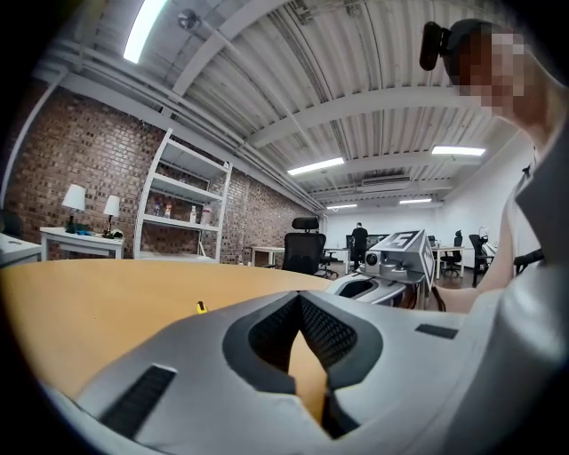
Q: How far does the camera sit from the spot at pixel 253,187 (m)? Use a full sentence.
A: The camera is separated from the spot at pixel 253,187 by 3.04 m.
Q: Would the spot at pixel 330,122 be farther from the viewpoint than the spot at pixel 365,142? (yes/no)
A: no
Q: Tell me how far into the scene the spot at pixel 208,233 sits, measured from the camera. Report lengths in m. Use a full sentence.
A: The z-distance from the camera to the spot at pixel 208,233 is 2.05 m.
